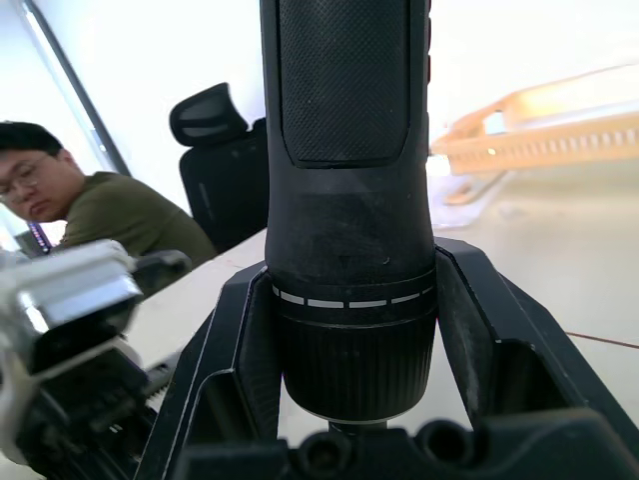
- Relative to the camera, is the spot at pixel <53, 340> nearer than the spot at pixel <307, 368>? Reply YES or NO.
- NO
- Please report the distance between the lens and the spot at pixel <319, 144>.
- It's about 2.9 inches away.
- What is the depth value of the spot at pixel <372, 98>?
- 2.7 inches.
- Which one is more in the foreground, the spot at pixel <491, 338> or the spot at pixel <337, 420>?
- The spot at pixel <491, 338> is nearer.
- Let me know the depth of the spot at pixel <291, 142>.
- About 3.0 inches.
